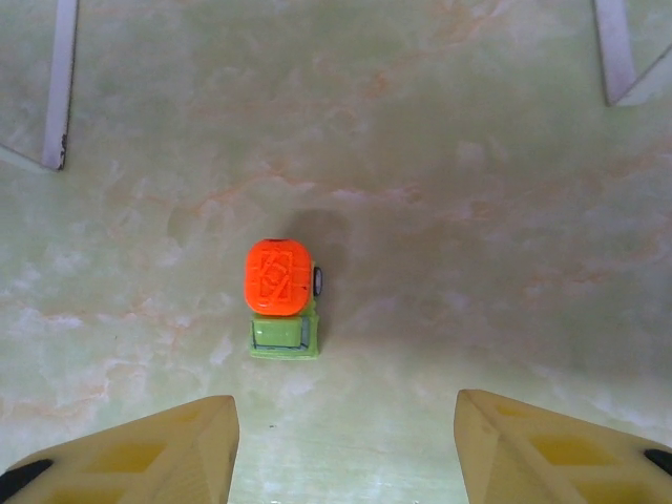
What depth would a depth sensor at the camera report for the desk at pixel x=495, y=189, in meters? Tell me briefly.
0.183 m or so.
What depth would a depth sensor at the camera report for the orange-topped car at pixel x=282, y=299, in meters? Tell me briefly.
0.152 m or so.
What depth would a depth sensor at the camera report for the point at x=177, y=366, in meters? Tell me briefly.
0.190 m or so.
